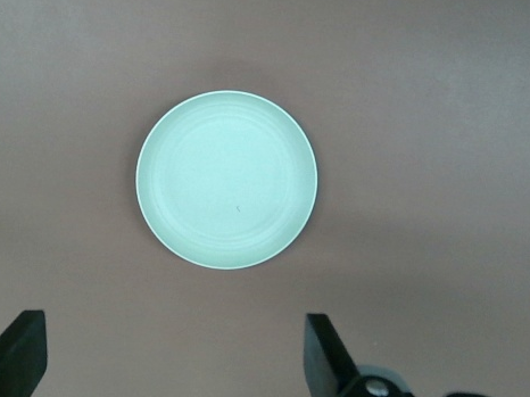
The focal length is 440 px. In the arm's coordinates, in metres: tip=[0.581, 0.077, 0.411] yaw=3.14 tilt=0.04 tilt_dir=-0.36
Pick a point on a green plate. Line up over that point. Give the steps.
Green plate: at (226, 179)
Where the gripper would land: (208, 176)
Error right in the picture ~ 0.024 m
Error up in the picture ~ -0.004 m
Picture right, in the arm's axes = (cos(yaw), sin(yaw)) = (cos(3.14), sin(3.14)) = (-1.000, 0.002)
Picture up, in the arm's axes = (-sin(yaw), cos(yaw)) = (-0.002, -1.000)
Move = error right * picture right + error up * picture up = 0.024 * (-1.000, 0.002) + (-0.004) * (-0.002, -1.000) = (-0.024, 0.004) m
New position = tip + move = (0.581, 0.077) + (-0.024, 0.004) = (0.557, 0.081) m
Distance to move = sqrt((-0.024)**2 + 0.004**2) = 0.024 m
Lined up already (within 0.02 m)? 0.024 >= 0.02, so no
